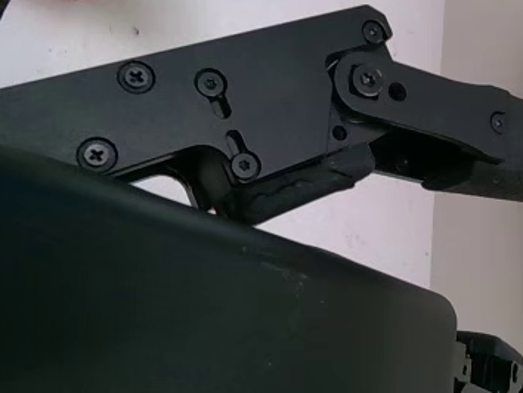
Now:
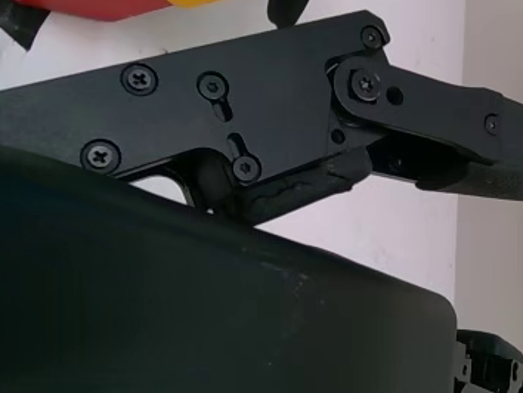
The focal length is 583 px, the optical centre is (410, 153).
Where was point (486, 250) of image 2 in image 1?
[465, 243]
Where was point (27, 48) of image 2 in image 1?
out of view
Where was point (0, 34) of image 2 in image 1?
out of view
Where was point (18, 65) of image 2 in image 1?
out of view
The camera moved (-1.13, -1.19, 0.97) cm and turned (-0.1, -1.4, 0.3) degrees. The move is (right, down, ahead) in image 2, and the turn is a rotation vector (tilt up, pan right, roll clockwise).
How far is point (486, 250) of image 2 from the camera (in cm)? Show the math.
Match in image 1: (465, 243)
Lens distortion: small
Corrected for the turn = (465, 243) rotated by (0.1, 1.4, -0.3) degrees = (480, 242)
Shift in y = 242 − 250 = -8 px, too small to triangulate
Depth by eye ≈ 102.6 cm
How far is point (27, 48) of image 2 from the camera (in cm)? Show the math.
Match in image 1: out of view, so can't triangulate
Depth by eye ≈ 23.7 cm
